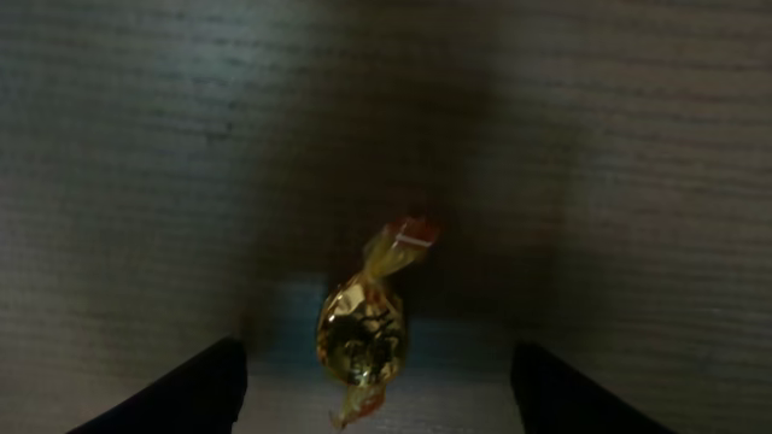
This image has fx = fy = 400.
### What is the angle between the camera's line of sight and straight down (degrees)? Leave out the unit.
20

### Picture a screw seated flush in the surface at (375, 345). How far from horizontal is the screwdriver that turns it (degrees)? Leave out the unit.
82

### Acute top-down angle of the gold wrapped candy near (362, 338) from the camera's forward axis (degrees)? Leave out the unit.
14

